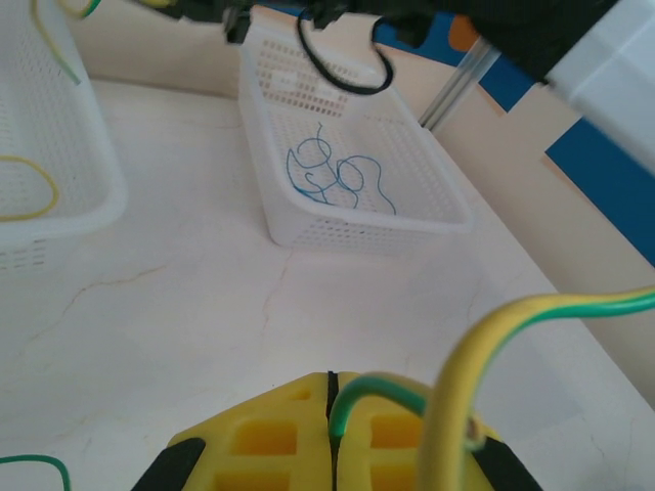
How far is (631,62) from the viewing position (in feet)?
0.585

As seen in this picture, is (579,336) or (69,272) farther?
(579,336)

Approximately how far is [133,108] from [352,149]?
322mm

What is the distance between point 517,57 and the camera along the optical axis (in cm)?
19.2

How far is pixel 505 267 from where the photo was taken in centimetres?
66.3

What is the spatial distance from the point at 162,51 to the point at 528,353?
0.638 m

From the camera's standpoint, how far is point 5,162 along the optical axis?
1.157 feet

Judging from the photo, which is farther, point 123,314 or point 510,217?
point 510,217

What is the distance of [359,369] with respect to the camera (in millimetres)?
402

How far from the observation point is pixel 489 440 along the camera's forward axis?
6.4 cm

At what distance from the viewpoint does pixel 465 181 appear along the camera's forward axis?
802mm

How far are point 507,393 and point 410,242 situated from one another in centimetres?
21.4

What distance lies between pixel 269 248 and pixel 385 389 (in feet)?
1.261

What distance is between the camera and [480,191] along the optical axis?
0.845 m

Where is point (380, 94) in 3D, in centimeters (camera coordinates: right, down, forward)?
(8.3, -24.0, 64.2)

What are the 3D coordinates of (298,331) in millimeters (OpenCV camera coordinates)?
(-29, 86, 396)

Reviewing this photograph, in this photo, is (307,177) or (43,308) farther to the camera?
(307,177)
